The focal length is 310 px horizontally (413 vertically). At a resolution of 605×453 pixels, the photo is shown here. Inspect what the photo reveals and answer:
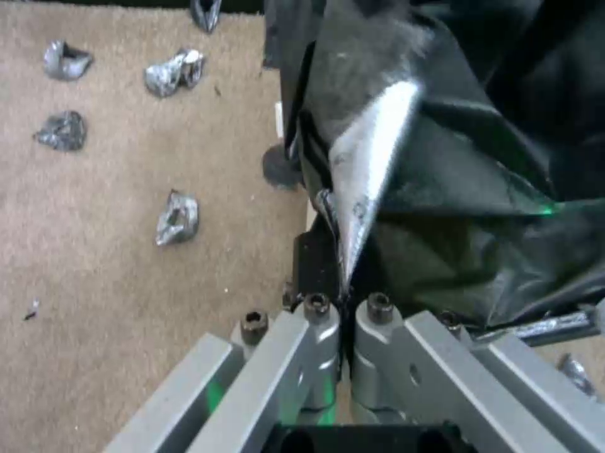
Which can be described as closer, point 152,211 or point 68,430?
point 68,430

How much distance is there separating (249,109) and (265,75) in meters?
0.057

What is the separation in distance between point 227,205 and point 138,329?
0.505ft

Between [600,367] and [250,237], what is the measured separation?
0.410 metres

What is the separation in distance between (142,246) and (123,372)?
0.369ft

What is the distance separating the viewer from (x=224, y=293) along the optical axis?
37.5 centimetres

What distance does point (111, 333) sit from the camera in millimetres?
344

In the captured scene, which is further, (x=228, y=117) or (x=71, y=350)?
(x=228, y=117)

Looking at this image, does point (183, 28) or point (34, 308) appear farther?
point (183, 28)

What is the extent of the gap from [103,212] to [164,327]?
14.4 centimetres

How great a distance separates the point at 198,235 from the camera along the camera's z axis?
395 mm

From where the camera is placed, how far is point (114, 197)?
39.8 cm

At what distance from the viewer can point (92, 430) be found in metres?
0.312

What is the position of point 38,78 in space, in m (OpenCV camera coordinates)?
(-0.386, -0.165, 0.446)

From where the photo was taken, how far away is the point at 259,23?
0.528m

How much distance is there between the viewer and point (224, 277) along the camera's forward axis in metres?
0.381

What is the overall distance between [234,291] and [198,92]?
0.244 metres

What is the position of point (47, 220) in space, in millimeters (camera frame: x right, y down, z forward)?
(-317, -7, 378)

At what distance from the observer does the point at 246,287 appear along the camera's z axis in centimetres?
38.0

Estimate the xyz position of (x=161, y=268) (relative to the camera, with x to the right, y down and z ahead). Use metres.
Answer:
(-0.172, 0.037, 0.375)

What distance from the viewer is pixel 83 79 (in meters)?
0.454
